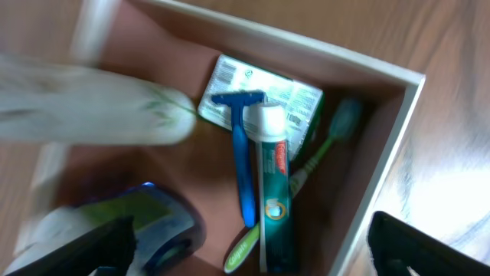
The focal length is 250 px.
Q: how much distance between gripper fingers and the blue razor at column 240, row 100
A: 0.114 meters
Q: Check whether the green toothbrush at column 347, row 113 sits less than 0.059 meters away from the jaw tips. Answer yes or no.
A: no
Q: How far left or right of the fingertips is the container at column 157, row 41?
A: left by 0.080 meters
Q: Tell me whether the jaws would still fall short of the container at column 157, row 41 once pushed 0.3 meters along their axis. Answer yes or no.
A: no
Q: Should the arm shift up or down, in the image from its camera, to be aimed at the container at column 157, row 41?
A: up
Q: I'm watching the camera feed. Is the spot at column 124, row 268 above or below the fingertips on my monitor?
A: below
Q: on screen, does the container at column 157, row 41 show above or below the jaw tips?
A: above
